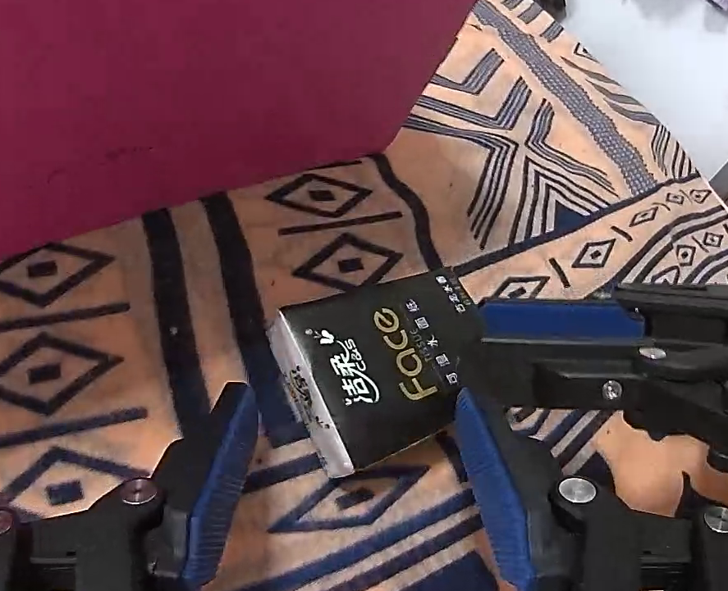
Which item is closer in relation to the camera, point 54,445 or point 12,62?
point 12,62

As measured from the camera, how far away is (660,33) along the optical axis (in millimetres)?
1148

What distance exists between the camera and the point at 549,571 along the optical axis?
66 millimetres

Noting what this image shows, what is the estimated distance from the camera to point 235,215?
0.165 m

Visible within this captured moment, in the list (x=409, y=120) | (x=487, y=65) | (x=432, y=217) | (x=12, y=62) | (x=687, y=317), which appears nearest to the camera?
(x=12, y=62)

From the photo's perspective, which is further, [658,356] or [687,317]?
[687,317]

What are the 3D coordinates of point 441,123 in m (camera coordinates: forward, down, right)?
(0.243, -0.086, 0.039)

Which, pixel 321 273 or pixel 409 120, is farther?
pixel 409 120

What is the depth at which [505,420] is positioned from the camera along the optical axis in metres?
0.102

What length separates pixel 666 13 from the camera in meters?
1.104

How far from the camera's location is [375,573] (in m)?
0.119

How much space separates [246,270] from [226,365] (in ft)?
0.109

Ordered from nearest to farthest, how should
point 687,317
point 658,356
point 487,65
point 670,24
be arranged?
point 658,356, point 687,317, point 487,65, point 670,24

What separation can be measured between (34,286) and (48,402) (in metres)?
0.035

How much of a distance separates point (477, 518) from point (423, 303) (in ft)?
0.221

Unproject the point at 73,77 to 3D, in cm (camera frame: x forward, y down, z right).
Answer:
(9.2, -4.8, -6.5)

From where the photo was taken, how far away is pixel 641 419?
10.6cm

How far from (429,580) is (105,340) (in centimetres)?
11.0

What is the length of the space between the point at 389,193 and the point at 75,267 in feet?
0.398

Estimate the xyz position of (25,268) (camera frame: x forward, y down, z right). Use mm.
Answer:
(125, -7, -99)

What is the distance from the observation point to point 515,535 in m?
0.075

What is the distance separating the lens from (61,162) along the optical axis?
0.362 feet

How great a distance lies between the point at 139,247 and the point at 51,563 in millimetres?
102
